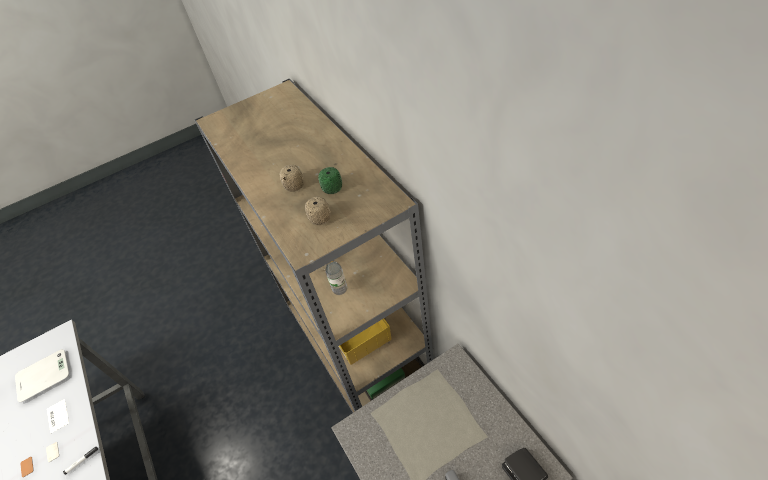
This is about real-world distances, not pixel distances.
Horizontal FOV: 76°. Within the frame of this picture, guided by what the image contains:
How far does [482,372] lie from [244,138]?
50.88 inches

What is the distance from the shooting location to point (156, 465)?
2661 mm

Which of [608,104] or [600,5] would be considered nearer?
[600,5]

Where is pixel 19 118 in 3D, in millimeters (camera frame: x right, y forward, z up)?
(-2772, 3750, 924)

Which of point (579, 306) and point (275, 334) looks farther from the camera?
point (275, 334)

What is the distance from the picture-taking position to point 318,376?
288.0 centimetres

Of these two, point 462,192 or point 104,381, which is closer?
point 462,192

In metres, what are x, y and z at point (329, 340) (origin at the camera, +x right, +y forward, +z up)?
(-0.200, 1.810, -0.369)

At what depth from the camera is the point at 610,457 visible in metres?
1.329

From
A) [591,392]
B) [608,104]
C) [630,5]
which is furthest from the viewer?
[591,392]

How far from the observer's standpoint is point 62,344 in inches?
91.27

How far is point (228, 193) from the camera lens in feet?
13.206

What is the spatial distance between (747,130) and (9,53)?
437.7cm

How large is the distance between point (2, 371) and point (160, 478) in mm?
938

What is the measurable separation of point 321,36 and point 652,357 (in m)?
1.359

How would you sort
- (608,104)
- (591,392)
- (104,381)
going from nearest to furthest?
(608,104), (591,392), (104,381)

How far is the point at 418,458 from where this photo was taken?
168.9 centimetres

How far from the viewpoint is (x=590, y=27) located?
716 millimetres

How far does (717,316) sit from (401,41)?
2.912ft

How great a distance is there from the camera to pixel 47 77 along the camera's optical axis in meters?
3.685

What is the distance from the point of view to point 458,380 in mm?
1852

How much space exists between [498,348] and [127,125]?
3.871 m

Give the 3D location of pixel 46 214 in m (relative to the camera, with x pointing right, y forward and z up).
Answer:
(-2.832, 4.137, 0.214)
